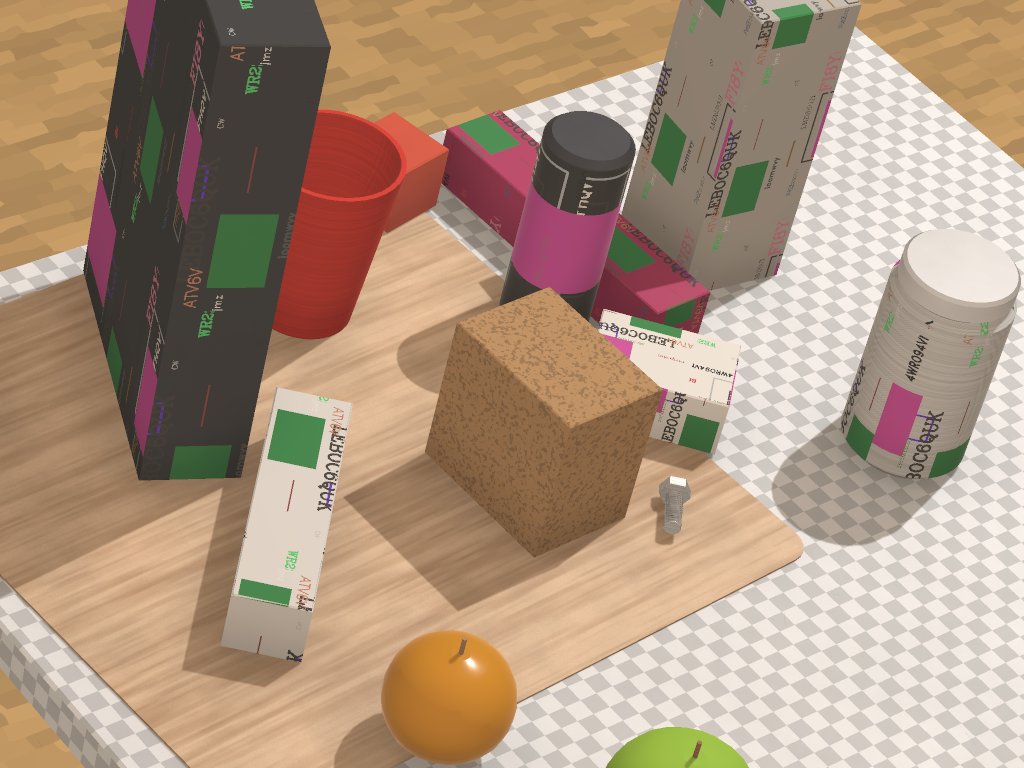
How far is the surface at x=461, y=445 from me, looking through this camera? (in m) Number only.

2.11

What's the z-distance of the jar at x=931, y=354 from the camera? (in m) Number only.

2.15

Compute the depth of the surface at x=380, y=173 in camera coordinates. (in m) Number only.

2.18

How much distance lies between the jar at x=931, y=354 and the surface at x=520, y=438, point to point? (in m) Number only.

0.24

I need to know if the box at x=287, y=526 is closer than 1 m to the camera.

No

